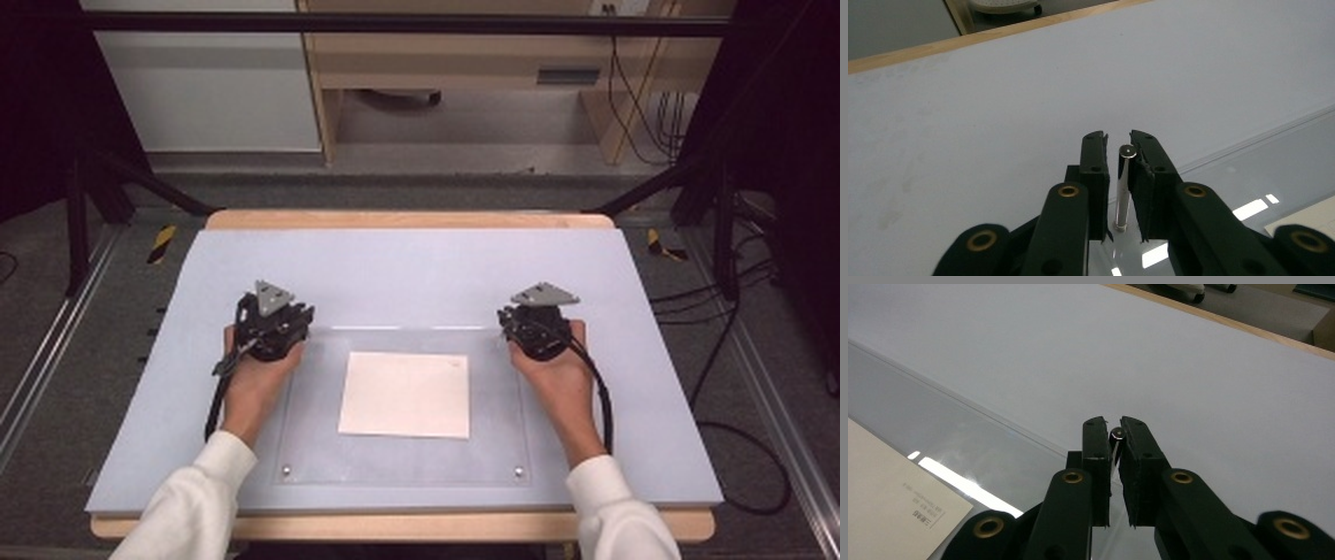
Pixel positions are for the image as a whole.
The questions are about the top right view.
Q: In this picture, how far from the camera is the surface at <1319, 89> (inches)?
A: 7.8 in
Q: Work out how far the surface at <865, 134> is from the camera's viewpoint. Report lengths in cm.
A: 19.4 cm
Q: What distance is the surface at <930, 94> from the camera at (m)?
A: 0.221 m
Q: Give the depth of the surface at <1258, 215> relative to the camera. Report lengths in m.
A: 0.137 m
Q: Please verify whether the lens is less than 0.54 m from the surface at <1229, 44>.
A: Yep
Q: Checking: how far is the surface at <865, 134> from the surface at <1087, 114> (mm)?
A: 175 mm
